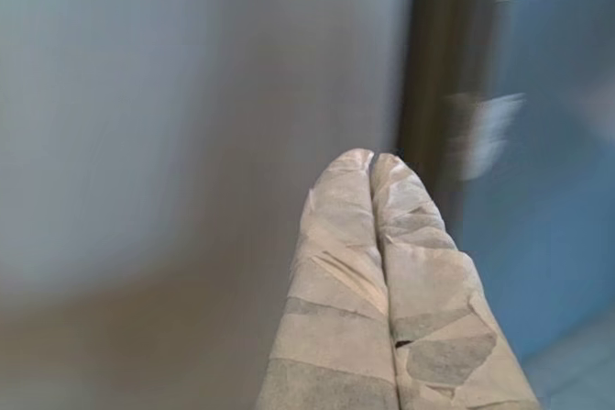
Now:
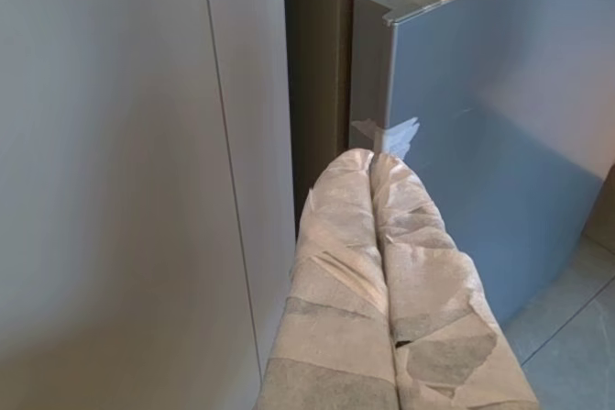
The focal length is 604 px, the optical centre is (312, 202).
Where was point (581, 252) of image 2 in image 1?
out of view
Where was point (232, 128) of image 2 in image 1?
[337, 90]
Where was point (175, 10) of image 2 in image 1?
out of view
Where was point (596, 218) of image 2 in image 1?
out of view
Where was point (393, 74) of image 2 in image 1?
[497, 51]
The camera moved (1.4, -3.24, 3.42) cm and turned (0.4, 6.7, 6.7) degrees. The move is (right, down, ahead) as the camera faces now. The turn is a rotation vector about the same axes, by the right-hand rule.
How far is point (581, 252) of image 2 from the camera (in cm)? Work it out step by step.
Same point in image 1: out of view, so can't triangulate
Depth by eye ≈ 127.3 cm
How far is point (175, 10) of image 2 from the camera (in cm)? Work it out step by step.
Same point in image 1: out of view, so can't triangulate
Depth by eye ≈ 39.4 cm
